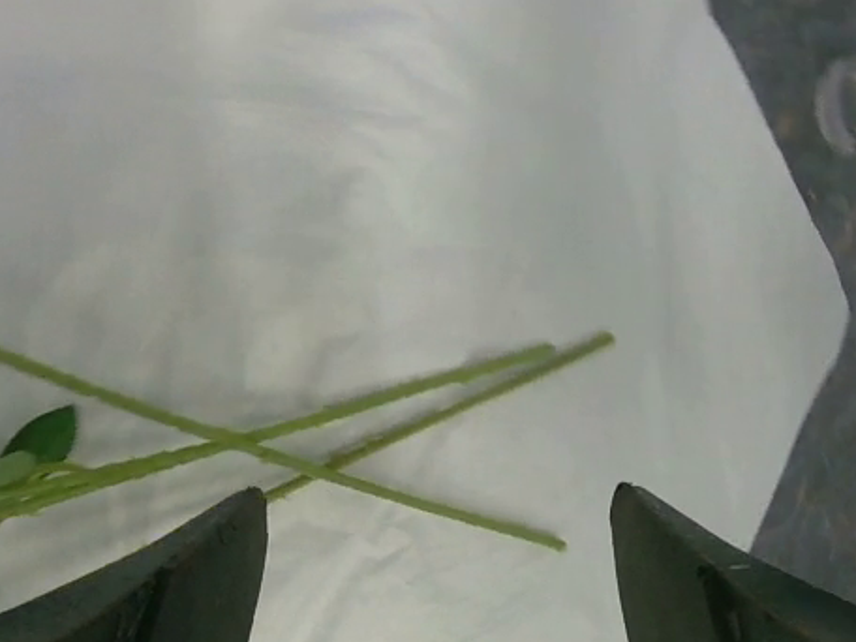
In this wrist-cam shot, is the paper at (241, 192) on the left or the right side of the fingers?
left
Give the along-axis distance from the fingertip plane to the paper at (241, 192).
160 millimetres
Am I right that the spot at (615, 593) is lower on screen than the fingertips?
yes
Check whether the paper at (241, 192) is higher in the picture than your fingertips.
yes
